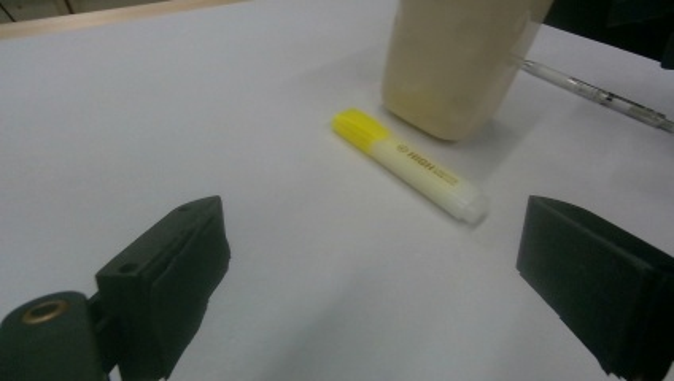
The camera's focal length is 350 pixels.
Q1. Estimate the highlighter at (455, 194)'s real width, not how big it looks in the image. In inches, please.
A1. ~0.8 in

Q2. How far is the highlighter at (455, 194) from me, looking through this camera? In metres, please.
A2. ~0.204 m

